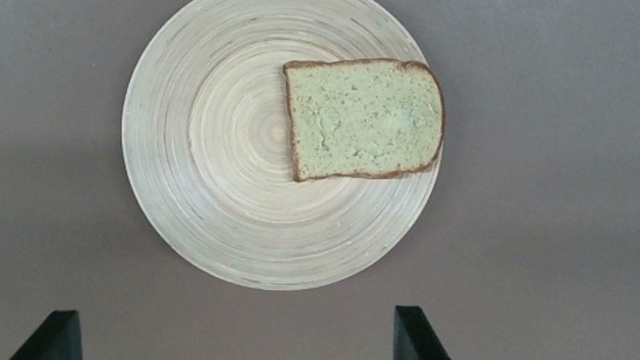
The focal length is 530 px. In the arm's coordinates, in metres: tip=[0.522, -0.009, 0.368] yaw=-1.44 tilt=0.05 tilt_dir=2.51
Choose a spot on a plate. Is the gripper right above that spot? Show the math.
Plate: pixel (227, 195)
Going straight down, the gripper lands at: (275, 135)
Offset right in the picture: about -0.049 m
Offset up in the picture: about -0.057 m
Picture right, in the arm's axes = (cos(yaw), sin(yaw)) = (cos(-1.44), sin(-1.44)) = (0.130, -0.991)
Picture up, in the arm's axes = (-sin(yaw), cos(yaw)) = (0.991, 0.130)
Move = offset right * picture right + offset up * picture up = -0.049 * (0.130, -0.991) + (-0.057) * (0.991, 0.130) = (-0.063, 0.041) m
New position = tip + move = (0.522, -0.009) + (-0.063, 0.041) = (0.459, 0.032) m
Length of the move = sqrt((-0.063)^2 + 0.041^2) = 0.075 m
Lined up (within 0.02 m)? 0.075 >= 0.02, so no
